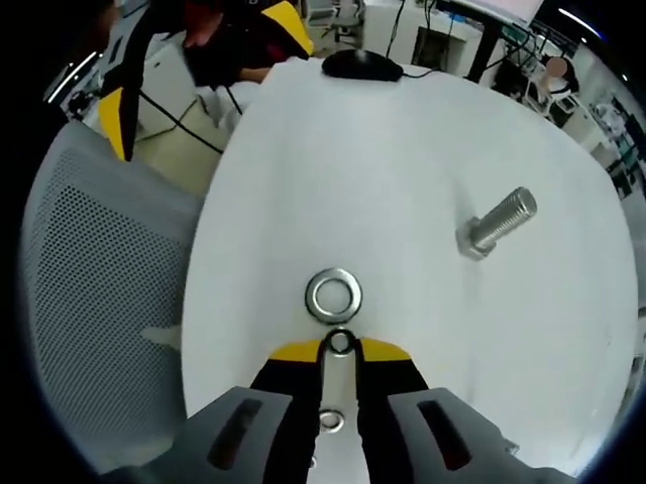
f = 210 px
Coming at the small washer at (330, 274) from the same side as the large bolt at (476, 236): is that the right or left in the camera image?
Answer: right
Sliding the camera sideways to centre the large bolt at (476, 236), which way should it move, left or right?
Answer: right
